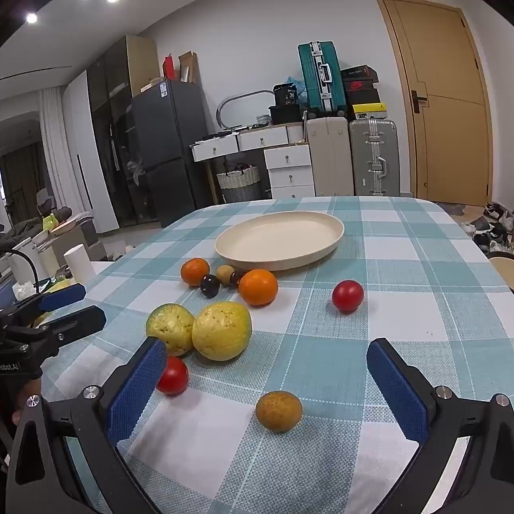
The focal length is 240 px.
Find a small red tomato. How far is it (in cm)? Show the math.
Position in the image: (349, 291)
Endpoints: (336, 307), (359, 283)
Size in the image = √((359 - 336)² + (307 - 283)²) = 33 px
True size ≈ 3.2 cm
Distance from the camera = focal length · true size / size in the image = 240 · 3.2 / 33 = 23.3 cm
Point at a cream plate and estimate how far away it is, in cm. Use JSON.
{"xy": [276, 241], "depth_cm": 39.4}
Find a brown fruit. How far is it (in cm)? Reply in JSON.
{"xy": [278, 409], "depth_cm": 12.8}
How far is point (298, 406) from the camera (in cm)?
13.3
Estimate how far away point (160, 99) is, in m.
1.61
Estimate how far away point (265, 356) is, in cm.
19.8
